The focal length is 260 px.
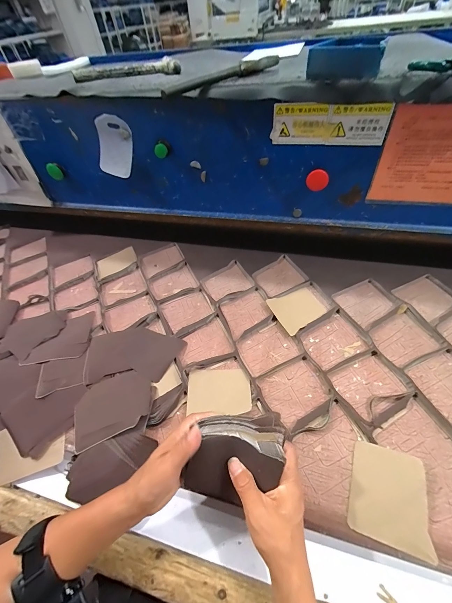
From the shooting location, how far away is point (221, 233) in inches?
29.91

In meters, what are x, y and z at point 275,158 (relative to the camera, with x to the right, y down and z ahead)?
(0.093, -0.273, 0.492)

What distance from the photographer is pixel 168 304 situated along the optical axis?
23.50 inches

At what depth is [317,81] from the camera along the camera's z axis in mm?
405

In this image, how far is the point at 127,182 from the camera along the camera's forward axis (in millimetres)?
585

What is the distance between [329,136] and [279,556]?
0.583 m

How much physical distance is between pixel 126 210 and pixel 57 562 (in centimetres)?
63.5

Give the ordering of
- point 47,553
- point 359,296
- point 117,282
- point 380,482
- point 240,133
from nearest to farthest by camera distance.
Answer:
point 47,553, point 380,482, point 240,133, point 359,296, point 117,282

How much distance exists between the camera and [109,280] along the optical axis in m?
0.659

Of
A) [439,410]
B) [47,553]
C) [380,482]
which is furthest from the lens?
[439,410]

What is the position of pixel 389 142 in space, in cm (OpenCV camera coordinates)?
(27.3, -26.5, 43.1)

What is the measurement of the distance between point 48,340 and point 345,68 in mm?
721

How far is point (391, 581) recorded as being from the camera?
32.0cm

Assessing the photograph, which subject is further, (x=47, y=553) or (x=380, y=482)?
(x=380, y=482)

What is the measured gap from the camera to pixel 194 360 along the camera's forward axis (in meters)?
0.500

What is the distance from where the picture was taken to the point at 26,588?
0.259 metres

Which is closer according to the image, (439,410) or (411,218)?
(439,410)

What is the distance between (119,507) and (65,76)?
3.642 ft

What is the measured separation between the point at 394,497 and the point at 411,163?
51.5cm

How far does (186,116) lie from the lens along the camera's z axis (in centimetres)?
46.7

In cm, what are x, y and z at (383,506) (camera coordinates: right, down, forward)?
(20.6, 26.8, 33.9)

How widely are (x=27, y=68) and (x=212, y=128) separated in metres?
0.773

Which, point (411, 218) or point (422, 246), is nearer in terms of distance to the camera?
point (411, 218)
